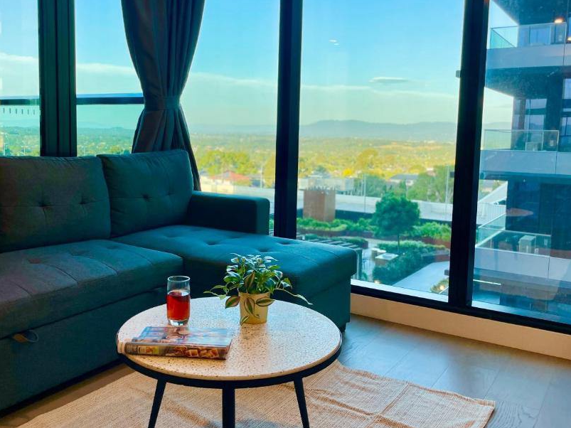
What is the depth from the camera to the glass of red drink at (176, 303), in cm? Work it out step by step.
Opposite edges: (178, 275), (178, 326)
Actual size across the view ≈ 16.2 cm
Apparent size = 326 - 275 = 51 px
Focal length ≈ 560 px
Distance from the camera = focal length * actual size / apparent size = 560 * 16.2 / 51 = 177.9 cm
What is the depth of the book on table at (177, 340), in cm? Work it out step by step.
Opposite edges: (124, 342), (230, 346)
Actual size across the view ≈ 30.6 cm
Apparent size = sqrt((230 - 124)^2 + (346 - 342)^2) = 106 px
Distance from the camera = focal length * actual size / apparent size = 560 * 30.6 / 106 = 161.7 cm
